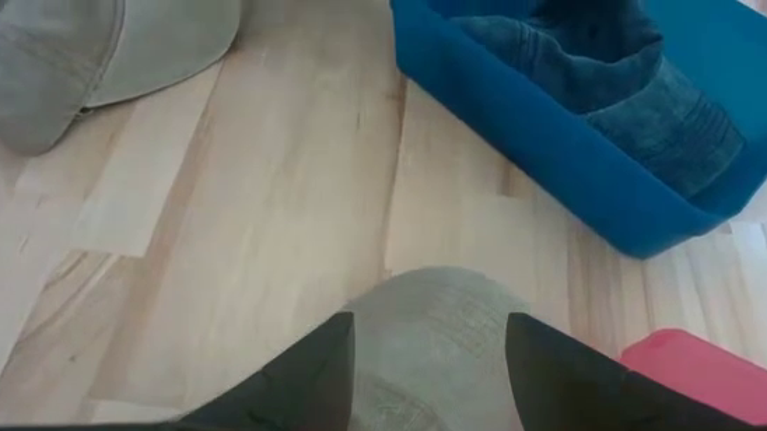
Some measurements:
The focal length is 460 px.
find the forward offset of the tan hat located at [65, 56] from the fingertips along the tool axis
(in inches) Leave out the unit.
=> 8.0
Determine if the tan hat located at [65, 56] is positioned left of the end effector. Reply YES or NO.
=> YES
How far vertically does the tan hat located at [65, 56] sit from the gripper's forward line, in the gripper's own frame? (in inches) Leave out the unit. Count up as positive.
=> 2.9
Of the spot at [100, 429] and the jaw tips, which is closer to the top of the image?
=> the jaw tips
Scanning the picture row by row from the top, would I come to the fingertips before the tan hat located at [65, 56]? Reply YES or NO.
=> NO
